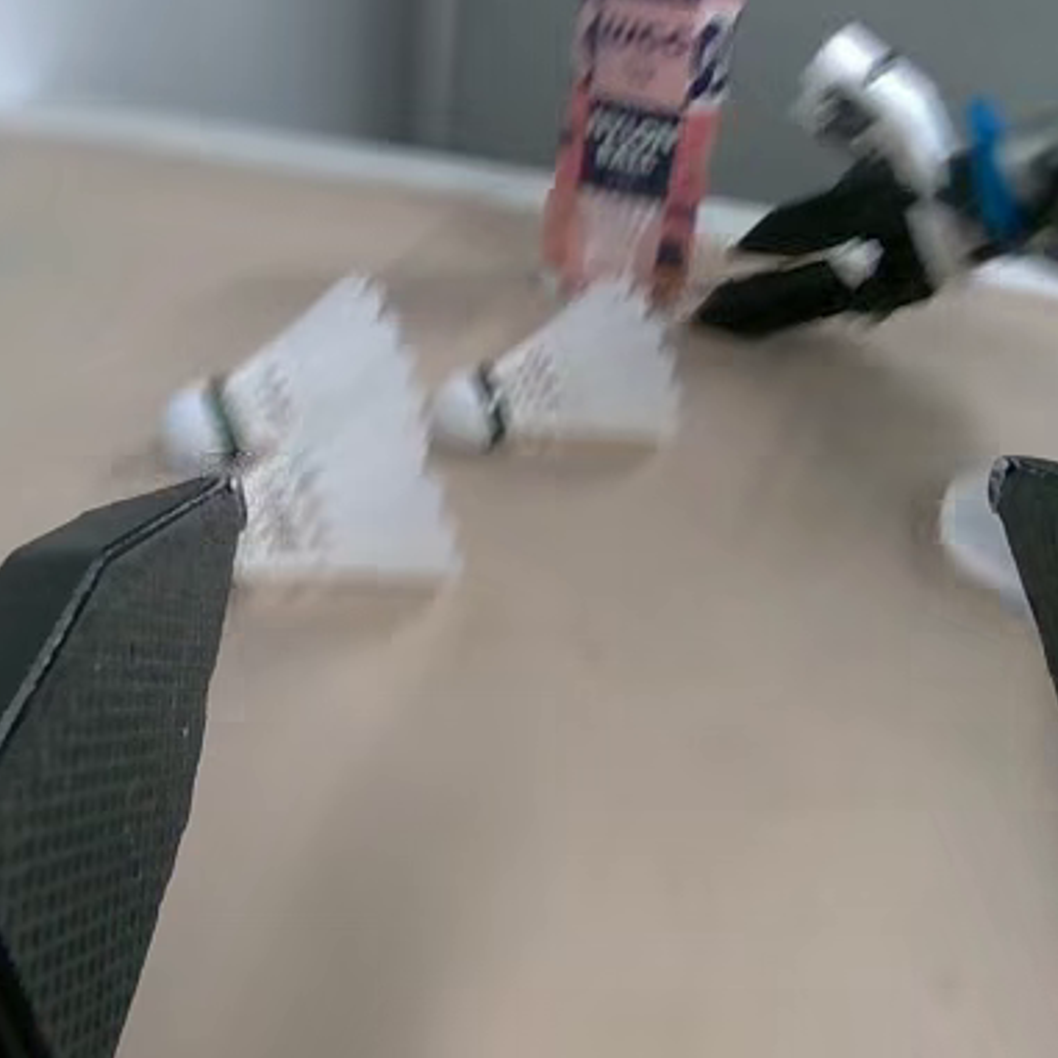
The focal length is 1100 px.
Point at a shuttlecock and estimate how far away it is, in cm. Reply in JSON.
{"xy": [590, 381], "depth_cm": 37.4}
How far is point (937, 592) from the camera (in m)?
0.320
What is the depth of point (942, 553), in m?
0.340
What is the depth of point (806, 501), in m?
0.361
